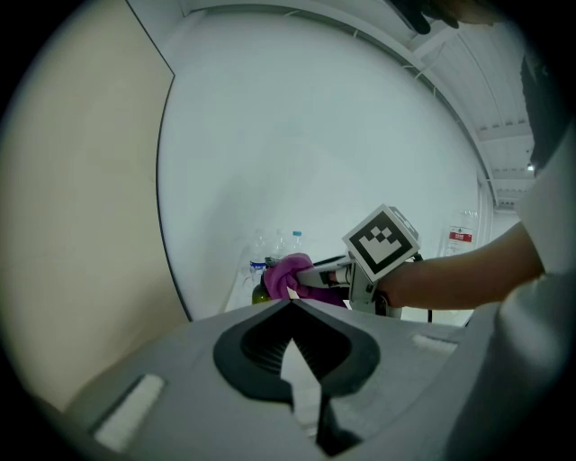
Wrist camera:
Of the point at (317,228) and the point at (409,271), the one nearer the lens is the point at (409,271).
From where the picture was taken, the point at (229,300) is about 14 inches away.
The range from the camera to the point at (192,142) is 17 inches.
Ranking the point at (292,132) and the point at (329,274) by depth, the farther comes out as the point at (292,132).
